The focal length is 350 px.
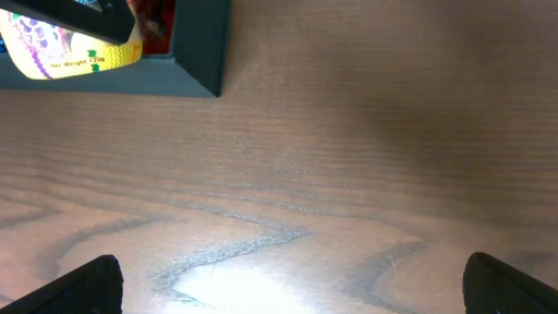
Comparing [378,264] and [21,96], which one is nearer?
[378,264]

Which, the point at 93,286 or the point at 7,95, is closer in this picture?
the point at 93,286

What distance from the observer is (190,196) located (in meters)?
0.265

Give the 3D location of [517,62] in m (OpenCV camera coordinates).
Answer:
(0.168, -0.067, 0.243)

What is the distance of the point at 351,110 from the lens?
256 mm

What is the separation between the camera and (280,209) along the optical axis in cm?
25.4

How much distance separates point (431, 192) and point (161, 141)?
201 millimetres

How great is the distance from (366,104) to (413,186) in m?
0.067

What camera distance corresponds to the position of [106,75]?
237mm

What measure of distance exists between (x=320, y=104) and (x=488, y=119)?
11.7 cm

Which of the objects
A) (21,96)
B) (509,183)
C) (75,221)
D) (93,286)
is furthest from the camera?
(21,96)

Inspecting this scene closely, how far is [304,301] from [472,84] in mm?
192

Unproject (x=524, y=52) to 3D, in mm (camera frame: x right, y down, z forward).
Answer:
(174, -74, 243)

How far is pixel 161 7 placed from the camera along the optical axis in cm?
25.3

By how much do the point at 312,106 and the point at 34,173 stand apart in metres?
0.229

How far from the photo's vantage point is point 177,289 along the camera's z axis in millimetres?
257

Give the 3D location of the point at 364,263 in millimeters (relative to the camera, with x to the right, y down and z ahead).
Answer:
(58, 72, 240)

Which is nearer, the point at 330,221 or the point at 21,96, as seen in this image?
the point at 330,221

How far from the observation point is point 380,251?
24.0 centimetres

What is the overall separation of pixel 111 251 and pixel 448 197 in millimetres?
247

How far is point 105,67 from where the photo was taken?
160 mm

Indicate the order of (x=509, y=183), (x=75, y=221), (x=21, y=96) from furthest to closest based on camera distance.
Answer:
(x=21, y=96) > (x=75, y=221) > (x=509, y=183)

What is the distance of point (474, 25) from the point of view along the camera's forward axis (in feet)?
0.822
